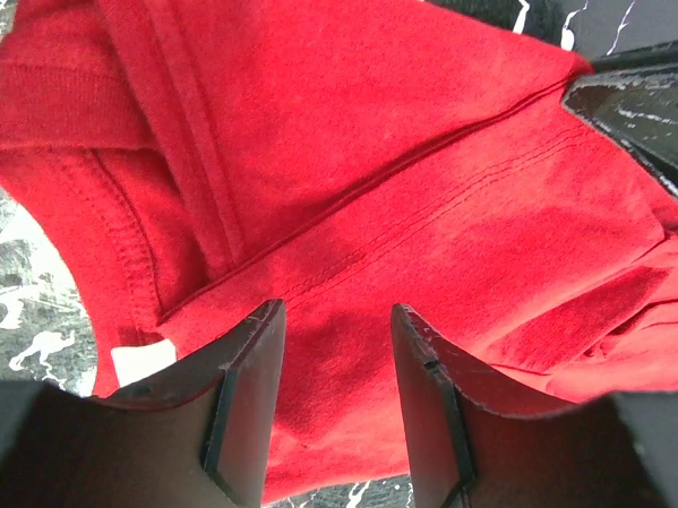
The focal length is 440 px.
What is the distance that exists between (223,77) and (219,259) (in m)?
0.06

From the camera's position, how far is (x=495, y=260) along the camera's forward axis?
18.2 centimetres

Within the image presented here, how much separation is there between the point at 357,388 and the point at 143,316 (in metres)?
0.08

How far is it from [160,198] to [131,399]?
0.09 metres

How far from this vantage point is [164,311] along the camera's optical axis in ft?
0.50

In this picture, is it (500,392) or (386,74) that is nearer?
(500,392)

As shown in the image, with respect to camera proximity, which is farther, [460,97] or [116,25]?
[460,97]

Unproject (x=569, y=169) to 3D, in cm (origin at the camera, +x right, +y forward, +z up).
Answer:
(9.2, 17.4, 3.4)

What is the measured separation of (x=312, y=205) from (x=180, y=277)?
0.169 feet

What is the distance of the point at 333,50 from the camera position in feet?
0.42

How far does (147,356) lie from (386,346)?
8.8 centimetres

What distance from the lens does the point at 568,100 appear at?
0.502 ft

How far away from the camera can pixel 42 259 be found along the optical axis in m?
0.14

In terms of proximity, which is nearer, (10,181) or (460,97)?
(10,181)

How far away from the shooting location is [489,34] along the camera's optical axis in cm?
14.1

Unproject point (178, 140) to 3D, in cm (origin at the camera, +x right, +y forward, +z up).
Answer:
(-4.5, 12.3, 3.2)

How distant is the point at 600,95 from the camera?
0.14 meters

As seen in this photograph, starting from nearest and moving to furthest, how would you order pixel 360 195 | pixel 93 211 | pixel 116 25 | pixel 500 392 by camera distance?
1. pixel 500 392
2. pixel 116 25
3. pixel 93 211
4. pixel 360 195

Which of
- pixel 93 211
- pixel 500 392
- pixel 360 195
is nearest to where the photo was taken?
pixel 500 392

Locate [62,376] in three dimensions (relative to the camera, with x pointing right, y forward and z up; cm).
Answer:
(-10.2, 16.3, -4.5)

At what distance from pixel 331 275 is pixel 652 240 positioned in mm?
161

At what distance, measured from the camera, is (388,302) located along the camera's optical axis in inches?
6.79

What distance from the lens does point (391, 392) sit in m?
0.17
